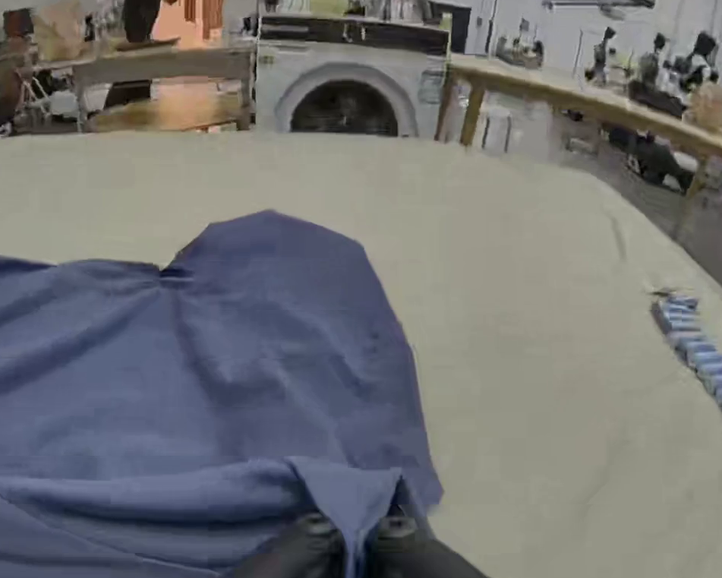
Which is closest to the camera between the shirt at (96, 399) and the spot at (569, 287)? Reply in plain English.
The shirt at (96, 399) is closest.
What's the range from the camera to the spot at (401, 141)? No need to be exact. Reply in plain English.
Maybe 0.92 m.
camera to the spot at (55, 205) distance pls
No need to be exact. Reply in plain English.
Estimated at 0.54 m.
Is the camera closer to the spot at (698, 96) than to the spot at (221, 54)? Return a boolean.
false
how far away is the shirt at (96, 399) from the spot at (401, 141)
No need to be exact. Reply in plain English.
Approximately 0.82 m.
